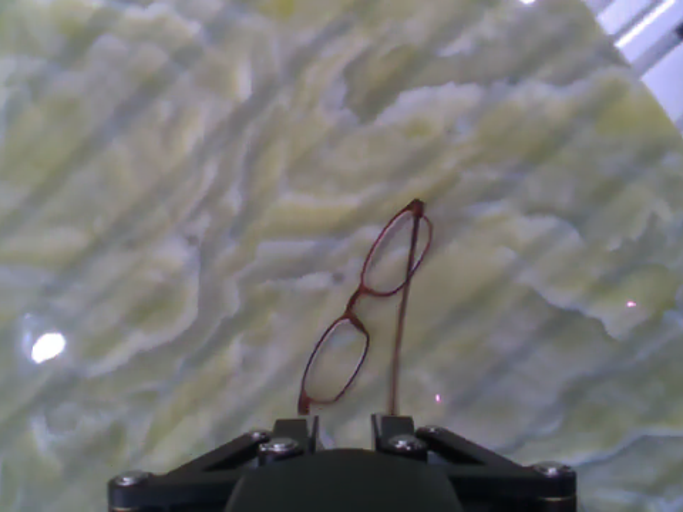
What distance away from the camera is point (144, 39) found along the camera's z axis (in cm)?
32.2

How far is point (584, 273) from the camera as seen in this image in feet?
1.16

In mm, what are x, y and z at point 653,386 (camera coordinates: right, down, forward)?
(179, 75, 367)

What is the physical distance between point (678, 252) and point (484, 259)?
0.356 ft

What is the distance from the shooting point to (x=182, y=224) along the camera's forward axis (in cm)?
34.0

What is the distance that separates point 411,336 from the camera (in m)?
0.36

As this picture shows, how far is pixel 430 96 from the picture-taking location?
33.3 cm

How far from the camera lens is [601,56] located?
333mm

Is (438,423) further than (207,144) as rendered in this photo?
Yes

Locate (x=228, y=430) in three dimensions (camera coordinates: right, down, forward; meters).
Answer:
(-0.063, 0.097, 0.360)

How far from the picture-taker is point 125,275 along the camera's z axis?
343mm

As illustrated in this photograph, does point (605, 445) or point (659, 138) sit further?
point (605, 445)

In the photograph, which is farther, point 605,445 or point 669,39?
point 605,445

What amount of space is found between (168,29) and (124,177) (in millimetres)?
78

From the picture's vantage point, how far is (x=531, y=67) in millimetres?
333

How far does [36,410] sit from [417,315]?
0.699 feet

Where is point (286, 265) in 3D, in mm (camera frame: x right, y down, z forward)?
(-29, 5, 346)

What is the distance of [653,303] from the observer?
358 mm

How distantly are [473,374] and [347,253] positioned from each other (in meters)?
0.10

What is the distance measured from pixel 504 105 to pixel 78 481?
1.013ft

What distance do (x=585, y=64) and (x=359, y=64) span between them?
0.389 feet
